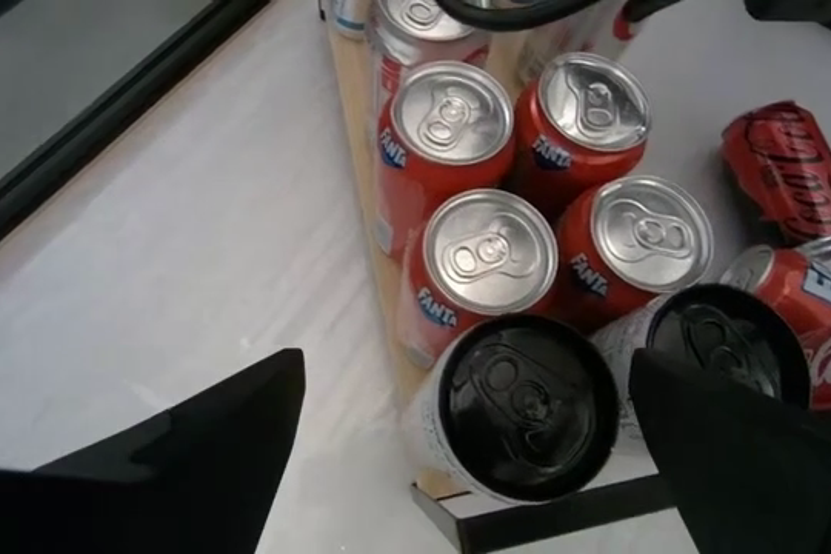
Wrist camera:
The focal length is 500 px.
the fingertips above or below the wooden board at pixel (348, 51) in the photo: below
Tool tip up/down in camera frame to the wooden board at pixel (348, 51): up
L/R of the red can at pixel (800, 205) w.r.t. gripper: right
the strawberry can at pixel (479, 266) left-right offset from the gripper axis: right: 1.4 cm
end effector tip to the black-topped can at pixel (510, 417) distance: 4.5 cm
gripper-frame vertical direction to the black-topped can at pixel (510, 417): down
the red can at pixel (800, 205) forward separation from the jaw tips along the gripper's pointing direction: 25.7 cm
